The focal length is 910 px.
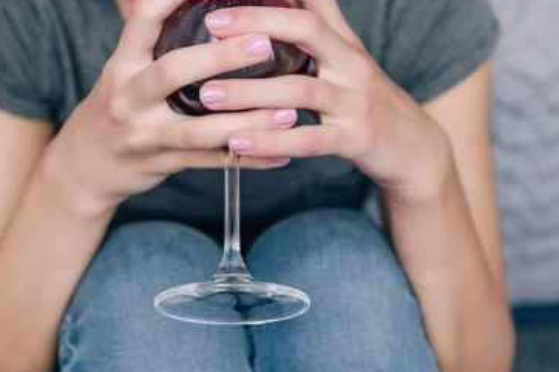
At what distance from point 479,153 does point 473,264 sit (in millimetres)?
137

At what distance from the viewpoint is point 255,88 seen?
53cm

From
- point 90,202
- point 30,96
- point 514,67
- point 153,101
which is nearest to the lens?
point 153,101

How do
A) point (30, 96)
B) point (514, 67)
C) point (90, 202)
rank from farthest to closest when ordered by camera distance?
point (514, 67)
point (30, 96)
point (90, 202)

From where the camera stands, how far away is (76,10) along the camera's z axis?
797 millimetres

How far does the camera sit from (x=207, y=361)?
67cm

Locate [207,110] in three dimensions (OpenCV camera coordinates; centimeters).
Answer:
(-5, -5, 59)

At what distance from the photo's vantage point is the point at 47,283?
2.24 feet

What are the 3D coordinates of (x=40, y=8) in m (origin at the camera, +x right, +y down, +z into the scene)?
(-0.21, -0.15, 0.79)

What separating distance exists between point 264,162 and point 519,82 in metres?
0.68

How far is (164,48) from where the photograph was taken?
57cm

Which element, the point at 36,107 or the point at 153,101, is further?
the point at 36,107

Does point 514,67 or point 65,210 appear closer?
point 65,210

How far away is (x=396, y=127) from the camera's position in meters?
0.62

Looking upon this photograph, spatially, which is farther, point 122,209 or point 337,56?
point 122,209

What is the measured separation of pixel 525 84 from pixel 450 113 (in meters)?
0.40

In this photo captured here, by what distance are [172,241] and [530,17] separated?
2.15 ft

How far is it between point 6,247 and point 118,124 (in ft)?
0.57

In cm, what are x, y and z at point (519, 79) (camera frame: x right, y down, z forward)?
(31, -14, 118)

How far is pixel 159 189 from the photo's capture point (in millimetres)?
861

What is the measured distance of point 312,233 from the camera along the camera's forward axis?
0.74 meters

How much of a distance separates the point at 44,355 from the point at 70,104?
0.23 metres

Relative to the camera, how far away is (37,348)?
70cm
